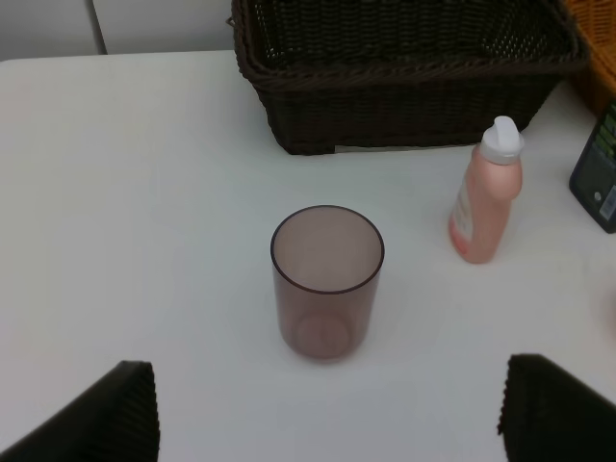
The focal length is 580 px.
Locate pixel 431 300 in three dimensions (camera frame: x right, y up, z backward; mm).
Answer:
(95, -56, -449)

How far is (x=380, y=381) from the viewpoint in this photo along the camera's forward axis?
404mm

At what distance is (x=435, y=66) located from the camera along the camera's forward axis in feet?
1.55

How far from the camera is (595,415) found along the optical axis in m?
0.09

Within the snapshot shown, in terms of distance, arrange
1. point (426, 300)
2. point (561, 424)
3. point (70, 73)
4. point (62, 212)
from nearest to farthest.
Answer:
point (561, 424) < point (426, 300) < point (62, 212) < point (70, 73)

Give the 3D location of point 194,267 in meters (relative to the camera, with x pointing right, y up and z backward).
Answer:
(-0.089, -0.031, -0.464)

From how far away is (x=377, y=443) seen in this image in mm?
377

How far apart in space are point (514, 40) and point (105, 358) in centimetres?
48.8

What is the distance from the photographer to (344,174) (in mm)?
537

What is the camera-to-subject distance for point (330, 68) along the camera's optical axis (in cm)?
63.9

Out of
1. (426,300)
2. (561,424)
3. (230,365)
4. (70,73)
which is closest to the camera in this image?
(561,424)

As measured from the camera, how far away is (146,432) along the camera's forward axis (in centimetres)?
10.9

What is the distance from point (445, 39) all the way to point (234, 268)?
1.216 ft

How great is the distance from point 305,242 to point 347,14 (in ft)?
1.08

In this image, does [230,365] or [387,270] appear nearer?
[230,365]

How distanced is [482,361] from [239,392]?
0.17m

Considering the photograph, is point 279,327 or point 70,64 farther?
point 70,64

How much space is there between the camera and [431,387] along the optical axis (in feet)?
1.32

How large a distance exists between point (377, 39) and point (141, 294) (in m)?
0.38

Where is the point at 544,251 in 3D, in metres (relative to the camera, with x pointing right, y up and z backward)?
(0.194, -0.019, -0.483)

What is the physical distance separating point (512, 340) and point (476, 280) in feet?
0.18

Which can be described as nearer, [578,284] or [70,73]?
[578,284]

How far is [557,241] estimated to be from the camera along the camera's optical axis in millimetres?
491
